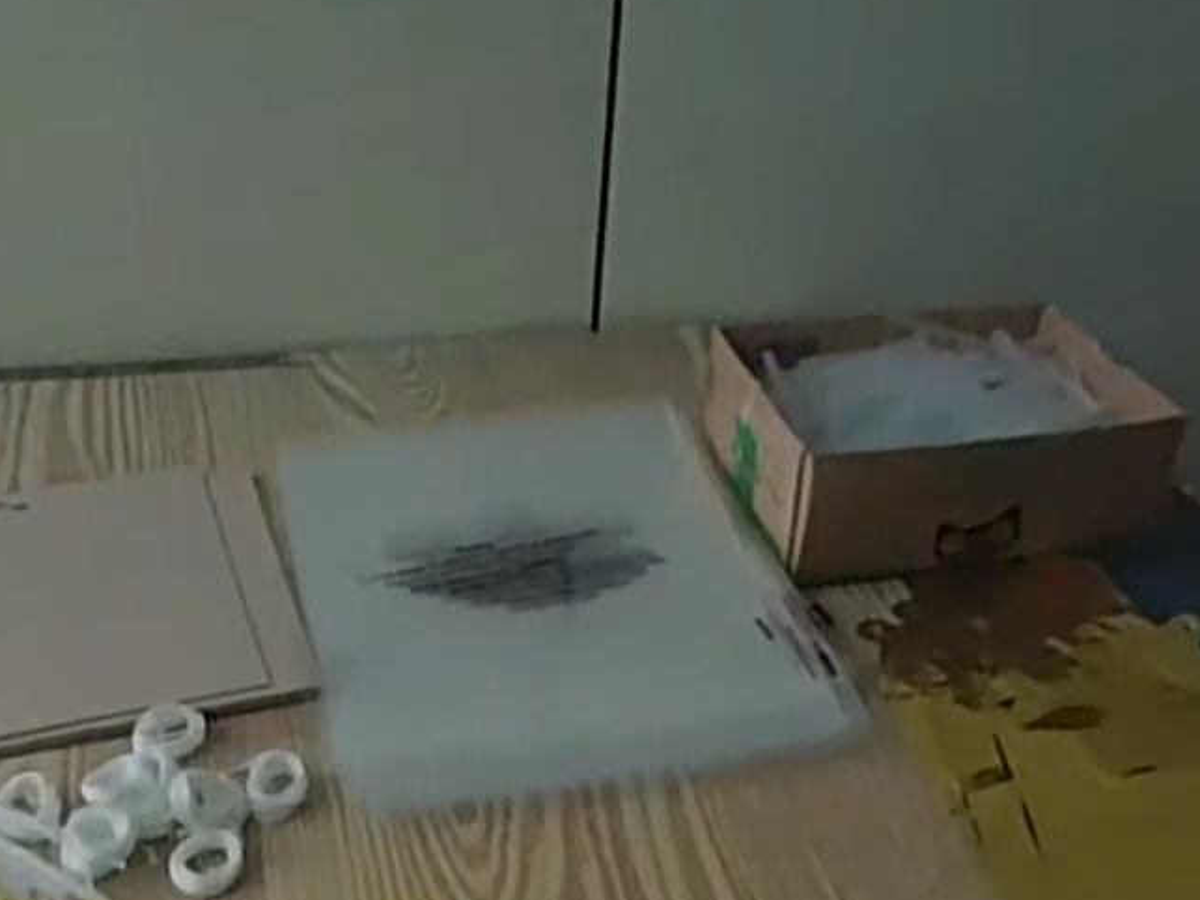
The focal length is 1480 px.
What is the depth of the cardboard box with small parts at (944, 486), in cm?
69.9
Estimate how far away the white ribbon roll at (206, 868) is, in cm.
52.4
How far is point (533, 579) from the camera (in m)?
0.65
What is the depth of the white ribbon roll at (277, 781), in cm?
55.2
